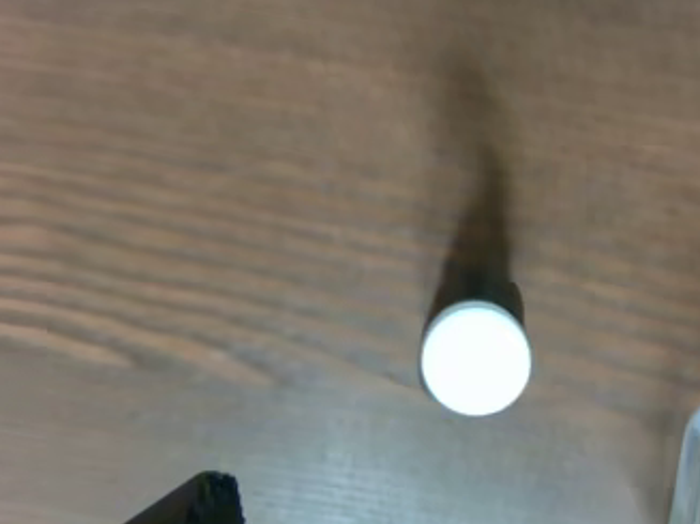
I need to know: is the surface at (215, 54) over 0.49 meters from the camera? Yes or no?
no
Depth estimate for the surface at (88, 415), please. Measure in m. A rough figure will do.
around 0.32 meters
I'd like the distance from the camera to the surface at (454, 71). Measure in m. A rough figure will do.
around 0.30 meters
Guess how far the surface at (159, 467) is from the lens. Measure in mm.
around 316 millimeters
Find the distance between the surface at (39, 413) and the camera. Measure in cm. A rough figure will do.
around 32 centimeters
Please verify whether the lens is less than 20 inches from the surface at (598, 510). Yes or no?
yes
